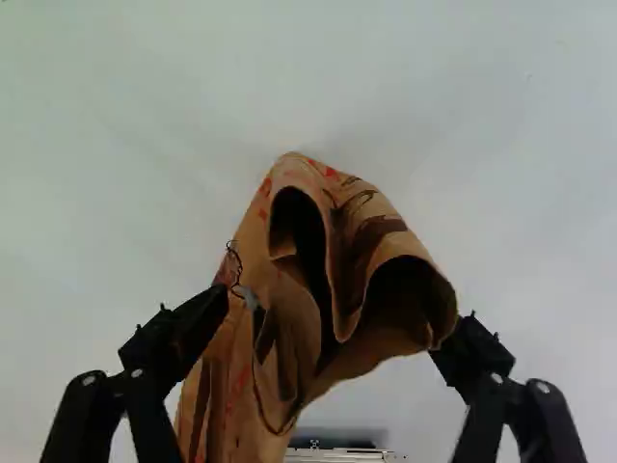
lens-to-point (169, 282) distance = 18.2 inches
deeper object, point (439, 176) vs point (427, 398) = point (427, 398)
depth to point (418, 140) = 14.8 inches
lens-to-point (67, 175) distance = 15.5 inches
